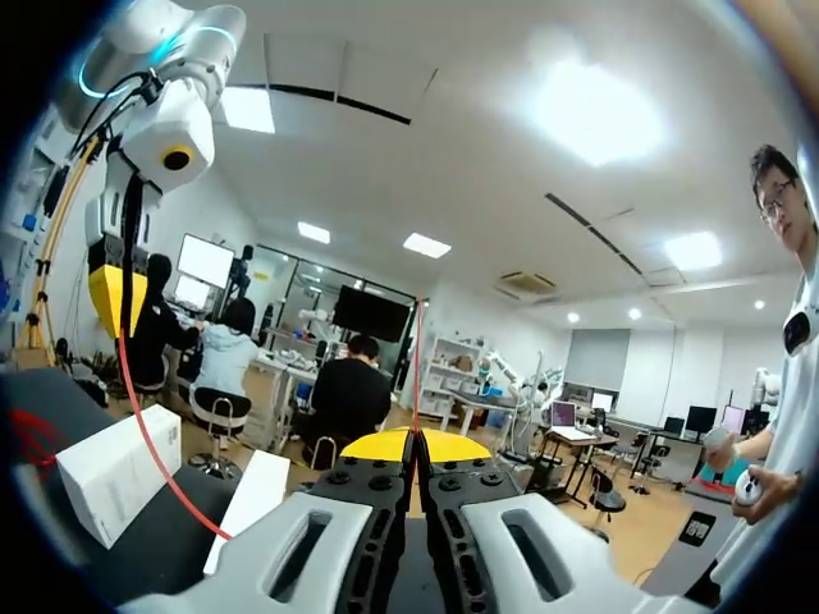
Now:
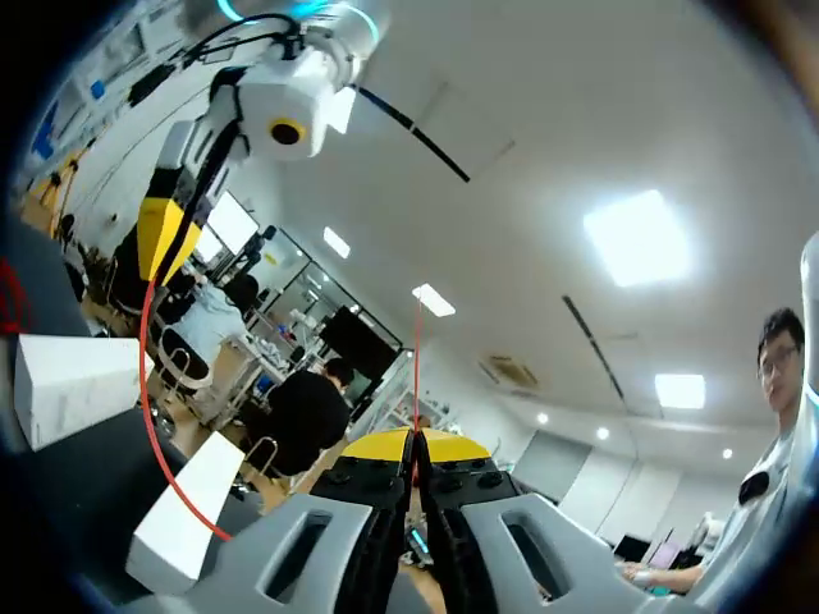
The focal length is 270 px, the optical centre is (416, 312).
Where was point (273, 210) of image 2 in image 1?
[244, 232]
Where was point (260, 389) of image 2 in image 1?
[302, 397]
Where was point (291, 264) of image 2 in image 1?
[282, 271]
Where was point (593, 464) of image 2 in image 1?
[637, 346]
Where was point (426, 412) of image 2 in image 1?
[463, 351]
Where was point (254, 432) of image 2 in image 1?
[310, 439]
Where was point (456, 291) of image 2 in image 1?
[442, 228]
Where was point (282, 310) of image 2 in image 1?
[291, 316]
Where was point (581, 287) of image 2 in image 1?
[559, 180]
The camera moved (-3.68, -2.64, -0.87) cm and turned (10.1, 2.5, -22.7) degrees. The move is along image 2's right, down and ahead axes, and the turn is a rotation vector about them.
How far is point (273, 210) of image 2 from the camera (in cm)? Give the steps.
Match in image 1: (244, 232)
Lens distortion: too large to triangulate
Estimated depth ≈ 458.3 cm
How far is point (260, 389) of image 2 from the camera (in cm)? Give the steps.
Match in image 1: (302, 397)
Lens distortion: too large to triangulate
Estimated depth ≈ 266.2 cm
